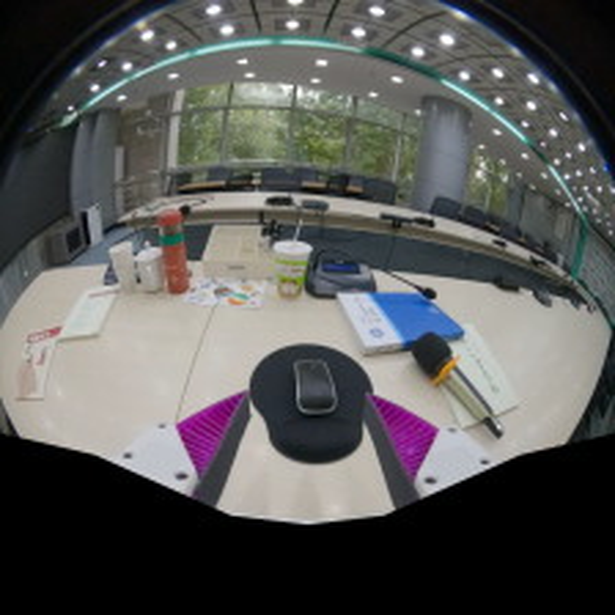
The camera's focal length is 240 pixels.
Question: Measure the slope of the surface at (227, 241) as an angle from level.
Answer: 29°

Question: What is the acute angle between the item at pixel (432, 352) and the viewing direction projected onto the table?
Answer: 36°

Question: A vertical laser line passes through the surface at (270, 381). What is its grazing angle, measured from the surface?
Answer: 89°

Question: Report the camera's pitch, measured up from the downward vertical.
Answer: 56°

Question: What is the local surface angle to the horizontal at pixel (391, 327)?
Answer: 2°

